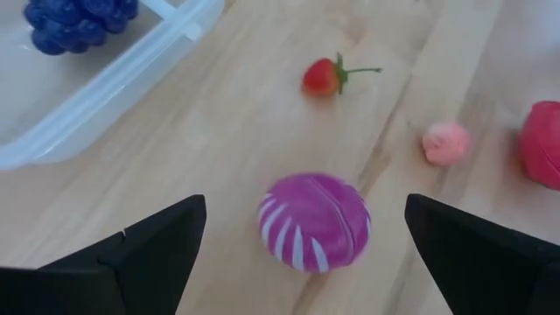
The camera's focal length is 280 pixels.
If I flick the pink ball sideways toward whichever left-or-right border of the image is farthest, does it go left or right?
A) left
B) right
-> A)
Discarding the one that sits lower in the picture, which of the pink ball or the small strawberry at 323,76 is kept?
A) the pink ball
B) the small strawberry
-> B)
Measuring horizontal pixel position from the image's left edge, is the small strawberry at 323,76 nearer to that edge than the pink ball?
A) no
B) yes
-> B)
